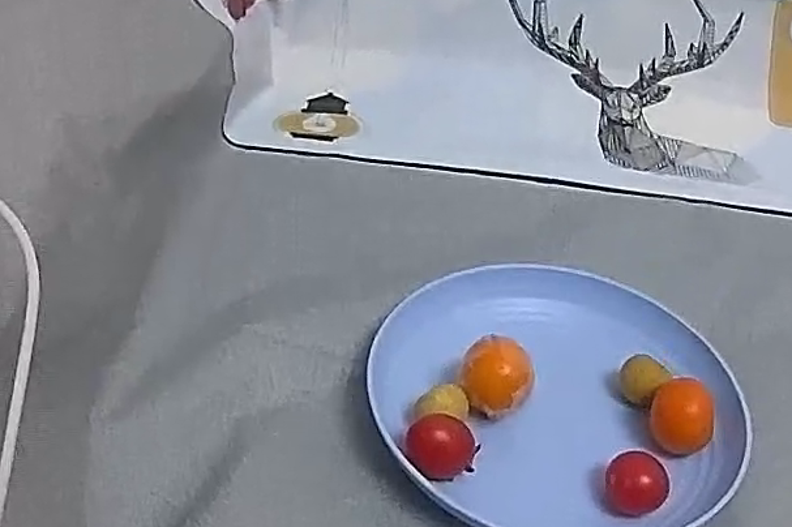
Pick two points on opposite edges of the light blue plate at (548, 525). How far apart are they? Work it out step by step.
True size ≈ 19.8 cm
Edges: (375, 335), (737, 486)
Size in pixels = √((737 - 375)² + (486 - 335)²) = 392 px
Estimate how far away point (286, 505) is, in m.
0.436
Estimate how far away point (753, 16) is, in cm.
71.3
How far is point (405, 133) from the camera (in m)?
0.692
